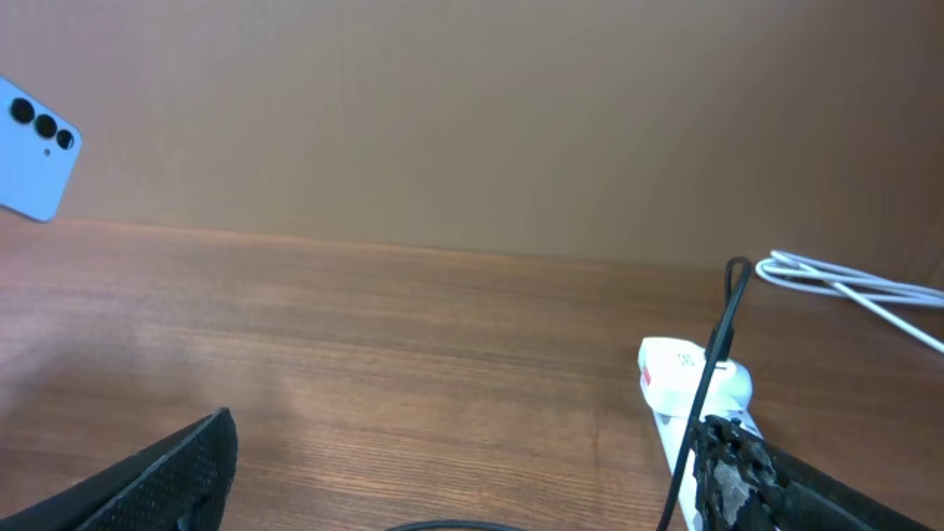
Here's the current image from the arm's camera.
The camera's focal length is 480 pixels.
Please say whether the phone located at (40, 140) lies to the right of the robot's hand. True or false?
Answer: false
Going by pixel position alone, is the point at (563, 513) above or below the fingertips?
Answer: below
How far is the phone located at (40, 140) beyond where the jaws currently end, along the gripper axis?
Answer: 22.5 cm
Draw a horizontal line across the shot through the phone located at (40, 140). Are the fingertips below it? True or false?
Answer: true
